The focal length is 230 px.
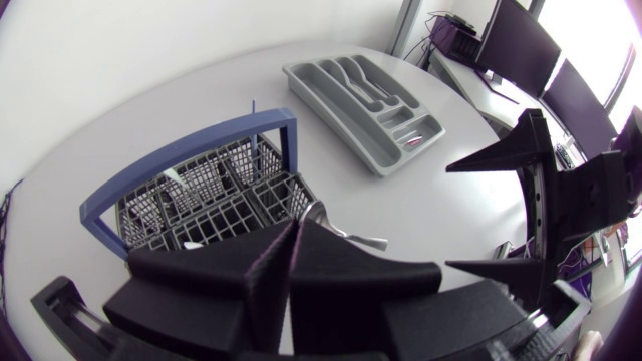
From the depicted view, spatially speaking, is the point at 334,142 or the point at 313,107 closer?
the point at 334,142

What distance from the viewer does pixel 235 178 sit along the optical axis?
0.248 metres

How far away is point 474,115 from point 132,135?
1.061 m

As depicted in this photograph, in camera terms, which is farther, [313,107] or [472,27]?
[472,27]

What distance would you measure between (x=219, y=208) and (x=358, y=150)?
0.280m

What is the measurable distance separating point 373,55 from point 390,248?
0.727 m

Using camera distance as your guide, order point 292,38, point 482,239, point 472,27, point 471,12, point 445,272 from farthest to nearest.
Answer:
point 471,12 → point 472,27 → point 292,38 → point 482,239 → point 445,272

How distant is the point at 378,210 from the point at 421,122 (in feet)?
0.983

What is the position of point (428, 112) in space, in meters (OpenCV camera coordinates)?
(0.310, -0.134, 0.535)

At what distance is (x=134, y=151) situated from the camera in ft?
1.236

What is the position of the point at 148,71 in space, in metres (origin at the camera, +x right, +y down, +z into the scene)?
(-0.449, -0.254, 0.473)

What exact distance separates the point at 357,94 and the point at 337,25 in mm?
508

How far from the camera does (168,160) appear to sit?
0.134 metres

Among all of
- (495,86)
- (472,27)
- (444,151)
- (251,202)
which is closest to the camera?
(251,202)

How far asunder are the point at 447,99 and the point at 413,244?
1.964ft

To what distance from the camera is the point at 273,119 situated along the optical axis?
7.11 inches

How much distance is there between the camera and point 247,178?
0.252m

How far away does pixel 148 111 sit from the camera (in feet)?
1.479

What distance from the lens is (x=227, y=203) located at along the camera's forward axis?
0.738 ft

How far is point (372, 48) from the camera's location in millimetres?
1136

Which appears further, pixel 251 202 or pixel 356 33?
pixel 356 33

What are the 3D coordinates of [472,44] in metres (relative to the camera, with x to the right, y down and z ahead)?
(0.920, -0.678, 0.921)

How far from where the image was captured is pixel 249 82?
559 mm
